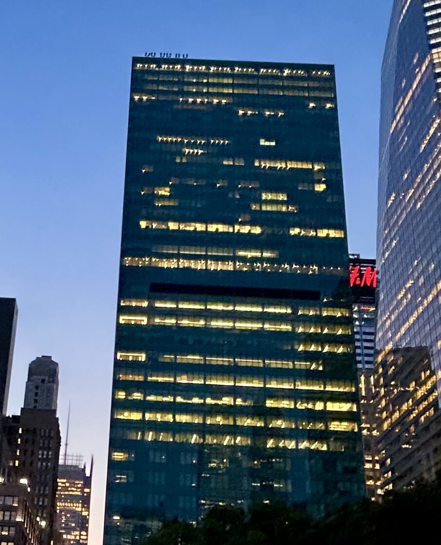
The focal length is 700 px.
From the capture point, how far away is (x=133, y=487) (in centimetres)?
7638

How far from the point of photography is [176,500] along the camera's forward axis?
7677cm

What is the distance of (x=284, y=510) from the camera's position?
4522 cm

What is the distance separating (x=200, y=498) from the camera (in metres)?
77.3

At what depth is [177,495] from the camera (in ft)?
253

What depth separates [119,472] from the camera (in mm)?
76545

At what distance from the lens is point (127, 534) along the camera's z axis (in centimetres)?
7316

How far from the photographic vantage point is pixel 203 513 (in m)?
75.3

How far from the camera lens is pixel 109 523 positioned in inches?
2886
